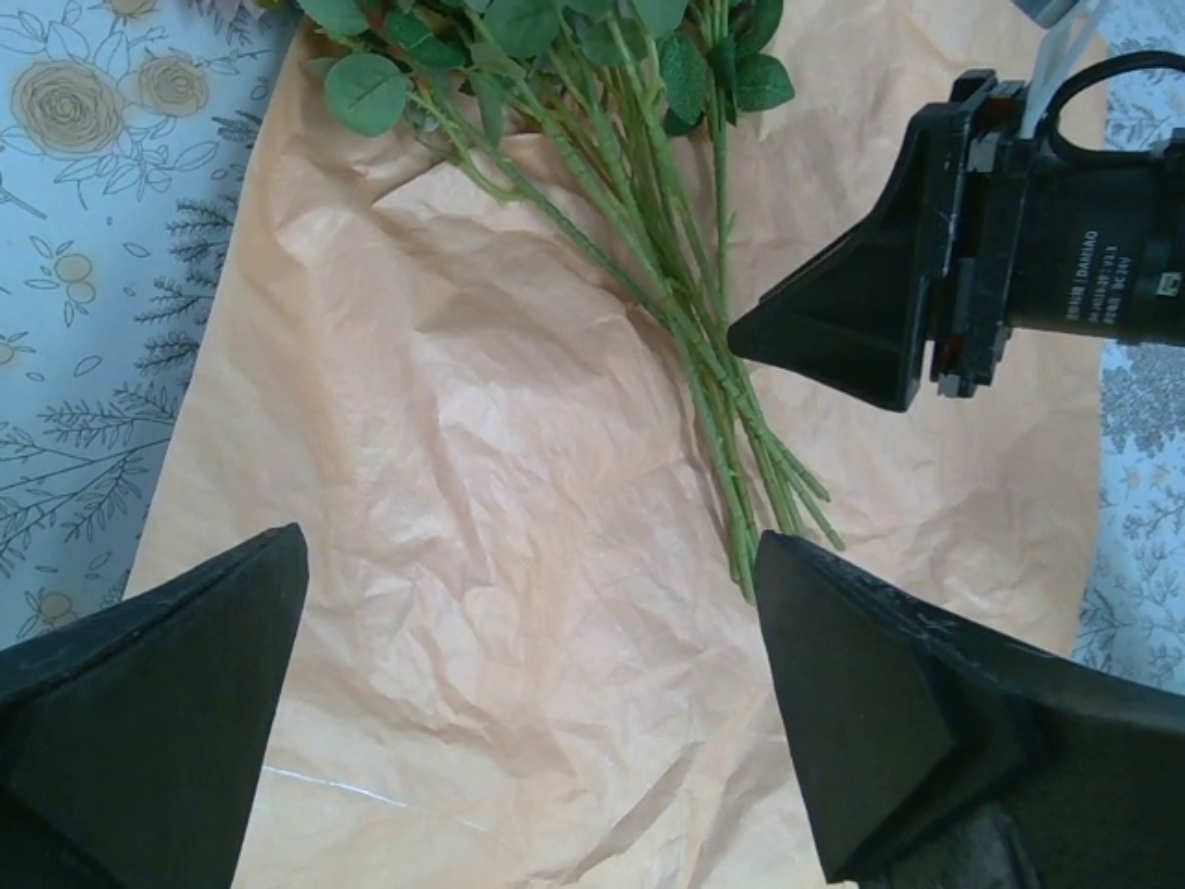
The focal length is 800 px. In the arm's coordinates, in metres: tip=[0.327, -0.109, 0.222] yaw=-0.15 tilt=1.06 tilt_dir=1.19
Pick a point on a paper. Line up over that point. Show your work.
Paper: pixel (530, 736)
Where the gripper would land: (365, 560)
Offset right in the image ≈ 0.076 m
Offset up in the image ≈ -0.075 m
Image right, in the arm's axes = (cos(yaw), sin(yaw)) = (cos(-0.15), sin(-0.15)) = (0.989, -0.149)
Image up, in the arm's axes = (-sin(yaw), cos(yaw)) = (0.149, 0.989)
Move = offset right × image right + offset up × image up = 0.076 × (0.989, -0.149) + (-0.075) × (0.149, 0.989) = (0.064, -0.085) m
Target = tip + move = (0.327, -0.109) + (0.064, -0.085) = (0.391, -0.194) m
Distance to move = √(0.064² + (-0.085)²) = 0.106 m
Lined up already (within 0.02 m)? 0.106 ≥ 0.02, so no
